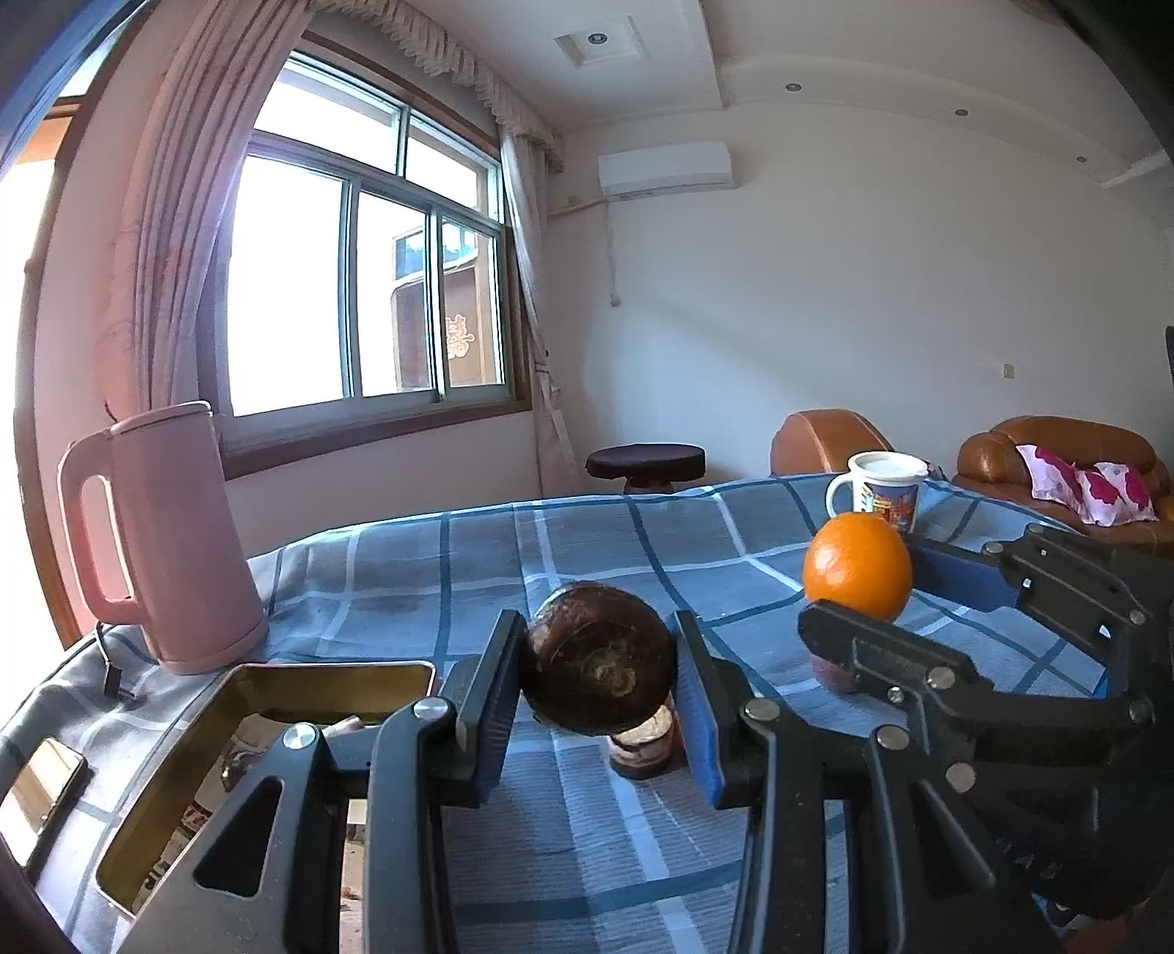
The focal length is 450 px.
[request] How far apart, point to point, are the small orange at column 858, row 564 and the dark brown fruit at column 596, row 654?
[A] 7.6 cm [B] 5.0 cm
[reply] A
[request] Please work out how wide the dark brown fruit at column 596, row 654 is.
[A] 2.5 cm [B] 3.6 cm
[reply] B
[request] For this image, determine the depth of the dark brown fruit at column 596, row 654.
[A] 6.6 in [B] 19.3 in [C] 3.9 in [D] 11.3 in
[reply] C
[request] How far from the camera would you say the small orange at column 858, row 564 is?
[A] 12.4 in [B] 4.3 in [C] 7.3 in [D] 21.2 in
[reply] B
